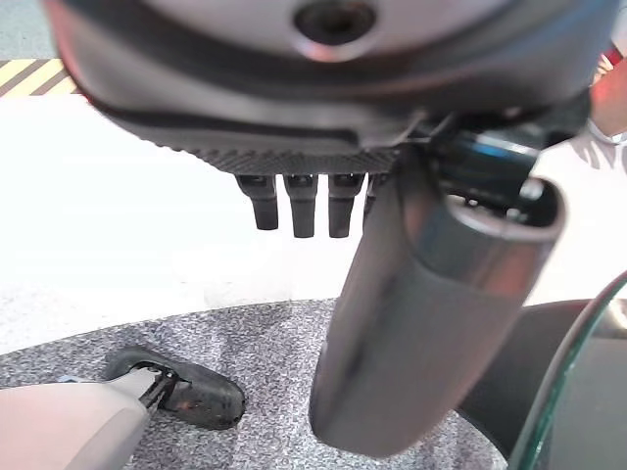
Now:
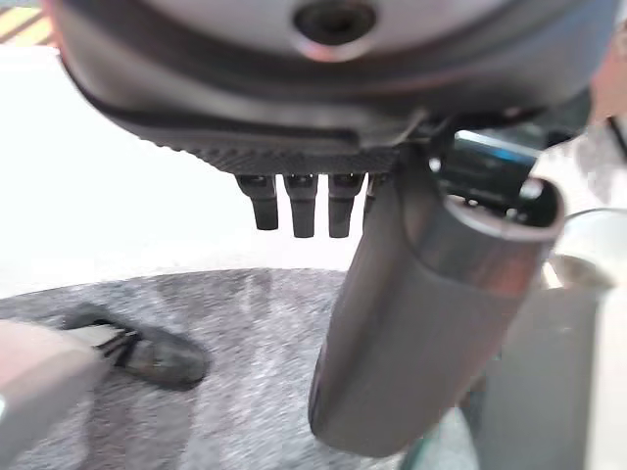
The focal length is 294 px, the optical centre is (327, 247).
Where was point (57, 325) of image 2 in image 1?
[101, 367]
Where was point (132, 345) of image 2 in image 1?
[172, 386]
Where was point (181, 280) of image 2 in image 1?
[214, 317]
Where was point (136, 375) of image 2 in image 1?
[176, 414]
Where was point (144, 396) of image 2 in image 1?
[185, 435]
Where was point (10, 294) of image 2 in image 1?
[57, 338]
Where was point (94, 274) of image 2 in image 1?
[134, 315]
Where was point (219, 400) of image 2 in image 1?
[257, 439]
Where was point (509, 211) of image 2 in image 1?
on the gripper
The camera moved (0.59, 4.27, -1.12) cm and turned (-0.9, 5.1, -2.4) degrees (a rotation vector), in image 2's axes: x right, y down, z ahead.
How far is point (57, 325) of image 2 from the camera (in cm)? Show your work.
In image 1: (101, 367)
Lens distortion: small
Corrected for the turn = (101, 367) rotated by (0.9, -5.1, 2.4) degrees = (53, 360)
Shift in y = 360 - 325 = 35 px
Pixels from centre = 360 - 247 = 113 px
Depth = (focal length * move down - pixels from centre * move ahead) / shift = (294 * 4.27 - 113 * (-1.12)) / 35 = (1255.38 - (-126.56)) / 35 = 1381.94 / 35 = 39.5 cm
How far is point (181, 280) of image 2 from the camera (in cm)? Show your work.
In image 1: (214, 317)
Lens distortion: small
Corrected for the turn = (214, 317) rotated by (0.9, -5.1, 2.4) degrees = (180, 309)
Shift in y = 309 - 280 = 29 px
Pixels from centre = 309 - 247 = 62 px
Depth = (focal length * move down - pixels from centre * move ahead) / shift = (294 * 4.27 - 62 * (-1.12)) / 29 = (1255.38 - (-69.44)) / 29 = 1324.82 / 29 = 45.7 cm
